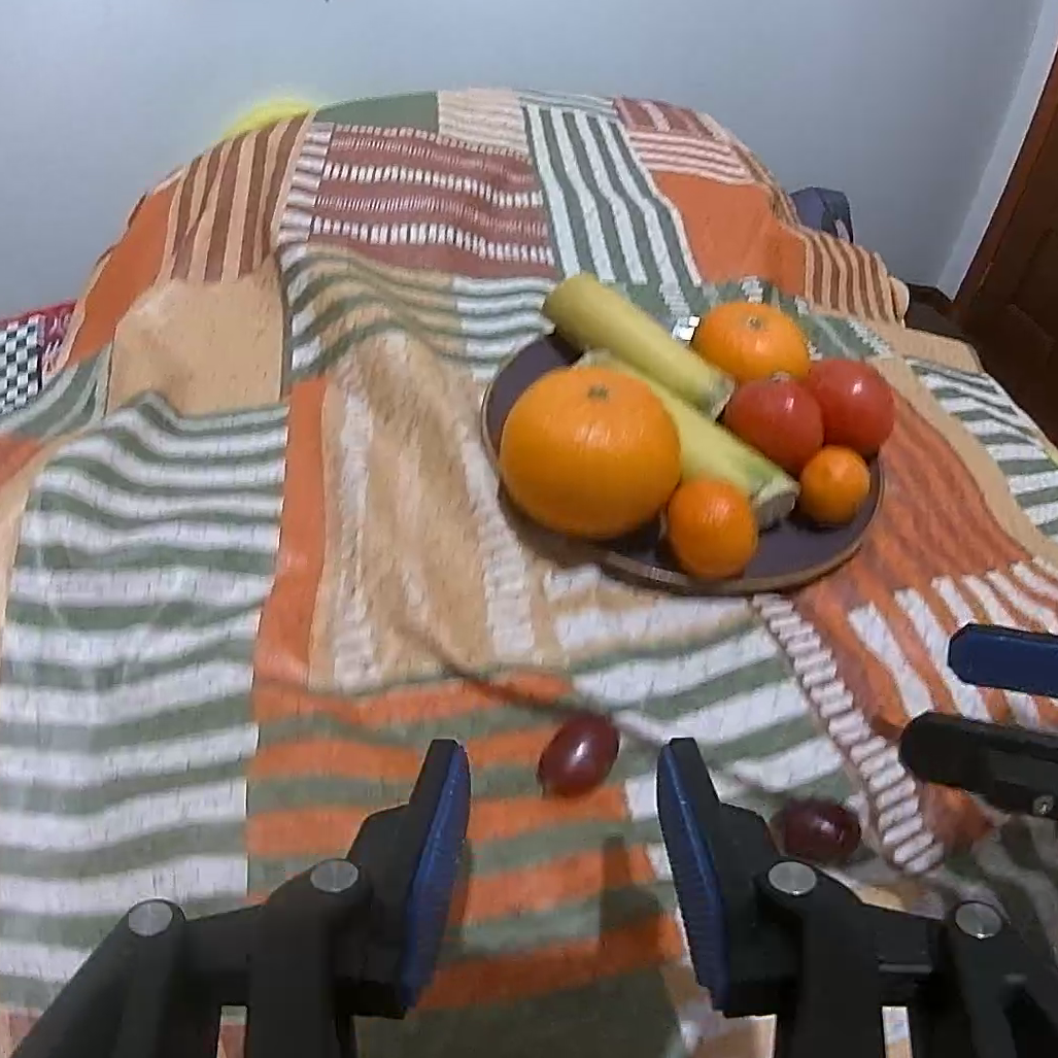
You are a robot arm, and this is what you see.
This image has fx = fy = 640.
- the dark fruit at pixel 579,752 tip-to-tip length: 29 millimeters
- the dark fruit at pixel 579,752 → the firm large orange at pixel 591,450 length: 98 millimeters
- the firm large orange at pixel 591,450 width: 64 millimeters
